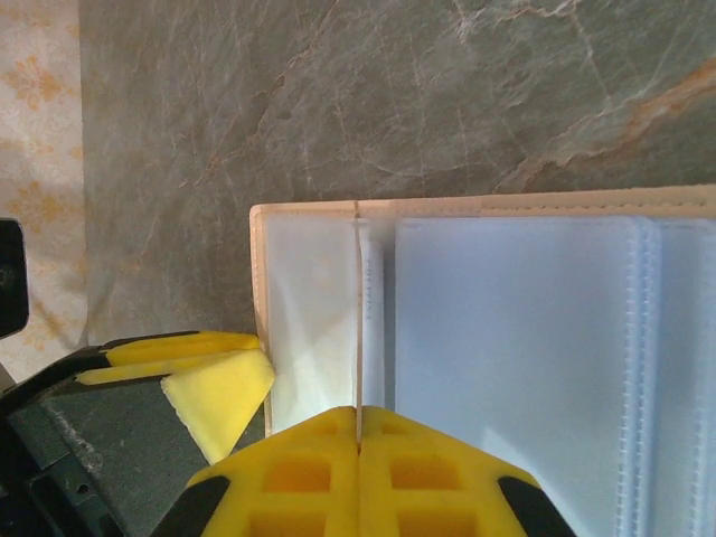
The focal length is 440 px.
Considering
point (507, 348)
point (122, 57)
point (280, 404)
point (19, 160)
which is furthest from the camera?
point (19, 160)

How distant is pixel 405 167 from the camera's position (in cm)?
12.5

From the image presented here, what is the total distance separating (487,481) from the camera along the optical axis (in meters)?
0.063

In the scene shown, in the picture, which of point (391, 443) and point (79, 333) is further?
point (79, 333)

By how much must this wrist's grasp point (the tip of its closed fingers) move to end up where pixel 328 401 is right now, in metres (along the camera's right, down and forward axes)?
(-0.012, 0.010, 0.052)

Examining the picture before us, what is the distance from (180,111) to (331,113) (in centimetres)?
14.4

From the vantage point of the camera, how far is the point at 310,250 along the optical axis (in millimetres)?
148

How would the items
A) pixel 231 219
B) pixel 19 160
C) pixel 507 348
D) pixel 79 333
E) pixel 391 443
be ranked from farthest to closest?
pixel 79 333, pixel 19 160, pixel 231 219, pixel 507 348, pixel 391 443

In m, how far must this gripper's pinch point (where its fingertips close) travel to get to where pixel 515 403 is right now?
0.034

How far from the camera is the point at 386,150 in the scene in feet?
0.428

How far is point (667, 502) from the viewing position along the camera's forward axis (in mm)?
73

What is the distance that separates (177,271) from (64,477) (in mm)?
144

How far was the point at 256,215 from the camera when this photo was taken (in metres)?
0.171

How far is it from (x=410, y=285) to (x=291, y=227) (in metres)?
0.057

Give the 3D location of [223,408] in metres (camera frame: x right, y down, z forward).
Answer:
(-0.047, 0.049, 0.148)

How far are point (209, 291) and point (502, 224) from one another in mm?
175

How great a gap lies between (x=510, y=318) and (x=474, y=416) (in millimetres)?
27

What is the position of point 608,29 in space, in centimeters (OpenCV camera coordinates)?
(4.8, -4.6, 8.5)

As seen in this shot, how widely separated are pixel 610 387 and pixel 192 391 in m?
0.120

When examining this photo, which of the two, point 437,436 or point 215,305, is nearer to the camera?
point 437,436

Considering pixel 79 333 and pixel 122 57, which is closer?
pixel 122 57

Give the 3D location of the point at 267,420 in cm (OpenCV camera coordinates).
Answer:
(-3.9, 6.3, 17.8)

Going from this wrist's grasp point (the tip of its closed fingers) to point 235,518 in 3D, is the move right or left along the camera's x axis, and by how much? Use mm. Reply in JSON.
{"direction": "left", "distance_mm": 17}

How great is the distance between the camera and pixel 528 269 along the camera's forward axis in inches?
3.66

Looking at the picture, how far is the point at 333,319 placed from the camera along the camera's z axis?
0.141 m

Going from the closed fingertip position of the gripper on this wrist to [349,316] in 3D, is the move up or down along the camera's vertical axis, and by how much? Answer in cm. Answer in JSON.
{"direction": "up", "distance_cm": 1.9}

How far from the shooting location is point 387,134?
0.426ft
